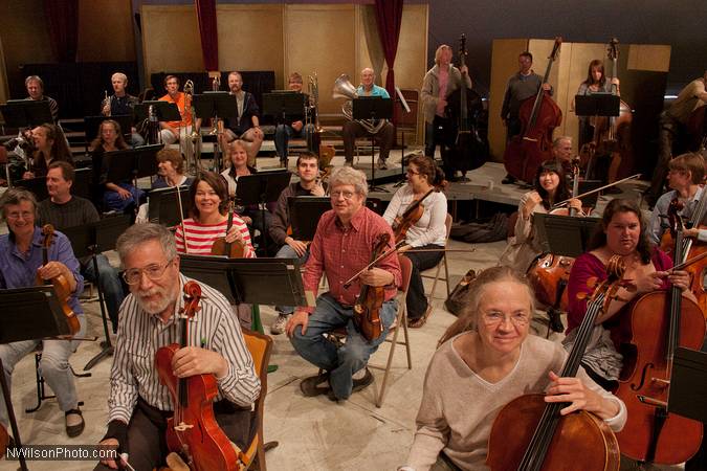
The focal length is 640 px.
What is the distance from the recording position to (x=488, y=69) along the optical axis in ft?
33.8

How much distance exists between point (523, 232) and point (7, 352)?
130 inches

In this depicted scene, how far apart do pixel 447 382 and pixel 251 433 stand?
0.86m

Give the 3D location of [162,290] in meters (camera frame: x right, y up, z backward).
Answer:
(-0.66, -0.19, -2.20)

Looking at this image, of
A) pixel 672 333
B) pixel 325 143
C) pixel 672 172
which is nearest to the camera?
pixel 672 333

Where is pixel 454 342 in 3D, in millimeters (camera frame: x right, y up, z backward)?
(330, -352, -2090)

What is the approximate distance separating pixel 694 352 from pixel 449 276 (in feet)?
12.5

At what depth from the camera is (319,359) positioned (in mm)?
3611

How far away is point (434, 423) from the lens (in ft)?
6.83

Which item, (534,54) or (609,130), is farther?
(534,54)

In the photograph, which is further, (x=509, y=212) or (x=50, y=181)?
(x=509, y=212)

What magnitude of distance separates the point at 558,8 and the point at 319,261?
790 centimetres

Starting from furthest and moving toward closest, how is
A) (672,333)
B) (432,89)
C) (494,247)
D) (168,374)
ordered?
1. (432,89)
2. (494,247)
3. (672,333)
4. (168,374)

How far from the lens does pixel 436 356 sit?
209cm

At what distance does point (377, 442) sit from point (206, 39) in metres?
7.88

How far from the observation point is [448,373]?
80.4 inches

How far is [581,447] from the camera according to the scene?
5.75 feet

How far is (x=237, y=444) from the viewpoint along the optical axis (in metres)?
2.34

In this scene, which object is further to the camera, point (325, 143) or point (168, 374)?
point (325, 143)

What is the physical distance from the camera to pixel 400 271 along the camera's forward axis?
3523 mm

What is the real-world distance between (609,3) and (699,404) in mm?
9085

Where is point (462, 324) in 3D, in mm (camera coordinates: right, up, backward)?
(370, -304, -2162)

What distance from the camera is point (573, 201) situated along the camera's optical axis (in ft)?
13.8
